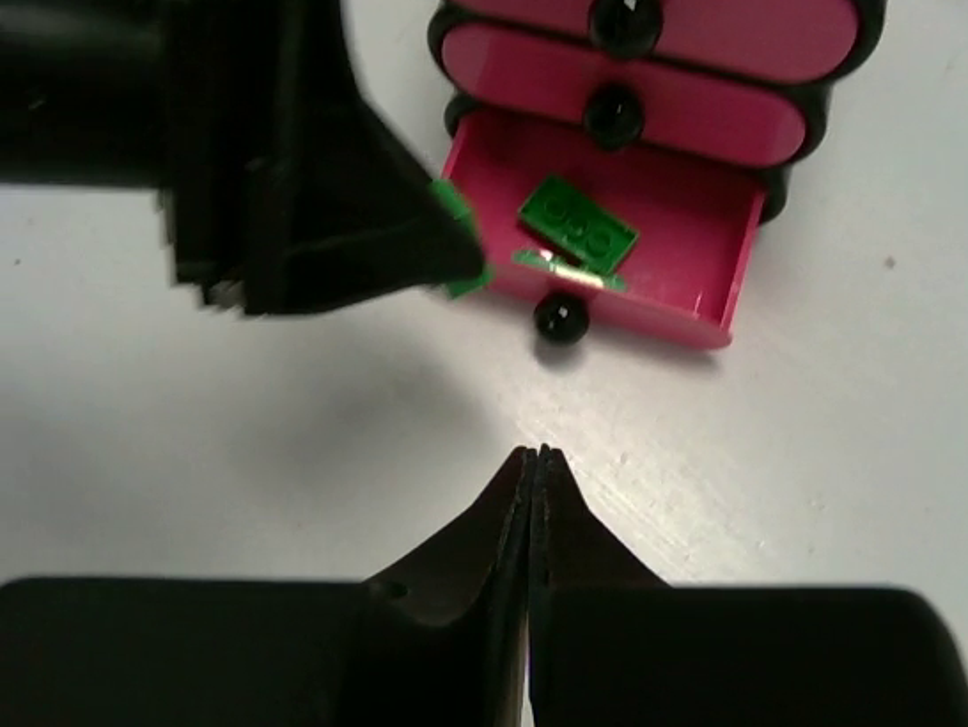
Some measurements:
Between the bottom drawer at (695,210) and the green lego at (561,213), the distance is 3.2 inches.
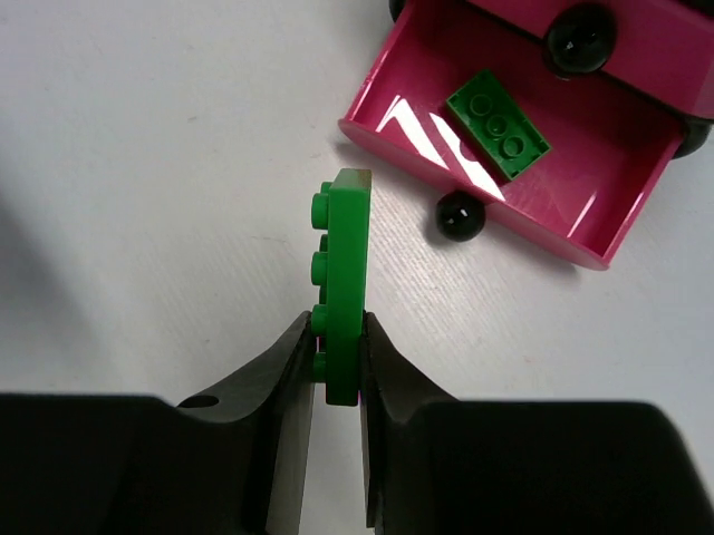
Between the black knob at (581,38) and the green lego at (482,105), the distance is 3.2 inches.
